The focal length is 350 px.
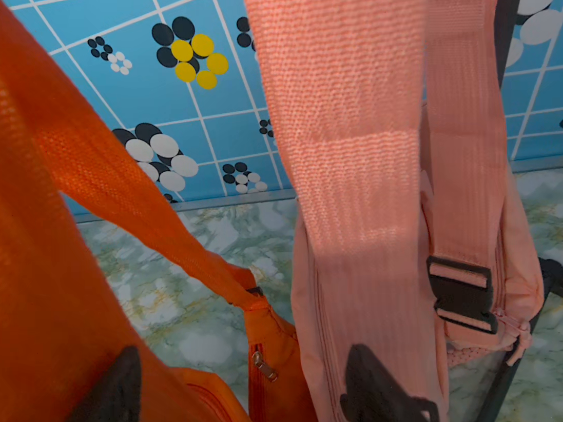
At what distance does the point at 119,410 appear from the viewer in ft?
0.26

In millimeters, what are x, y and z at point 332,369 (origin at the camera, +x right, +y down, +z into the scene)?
(37, 112, 290)

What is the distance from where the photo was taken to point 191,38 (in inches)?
18.01

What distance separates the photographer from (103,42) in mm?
461

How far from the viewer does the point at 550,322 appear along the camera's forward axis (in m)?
0.45

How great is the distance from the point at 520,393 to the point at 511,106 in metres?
0.34

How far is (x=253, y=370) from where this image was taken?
363 mm

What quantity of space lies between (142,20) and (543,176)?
611mm

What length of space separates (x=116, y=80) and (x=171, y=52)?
11.3cm

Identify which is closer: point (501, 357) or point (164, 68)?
point (501, 357)

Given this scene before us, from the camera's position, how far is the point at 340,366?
0.21 m

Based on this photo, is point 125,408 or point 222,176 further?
point 222,176

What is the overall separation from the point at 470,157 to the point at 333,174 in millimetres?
166

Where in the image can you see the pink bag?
(357, 107)

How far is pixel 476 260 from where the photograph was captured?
11.31 inches

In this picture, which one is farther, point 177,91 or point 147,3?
point 177,91

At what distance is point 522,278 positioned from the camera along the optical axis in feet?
1.13

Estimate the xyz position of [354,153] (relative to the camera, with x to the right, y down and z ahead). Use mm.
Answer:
(24, -18, 117)
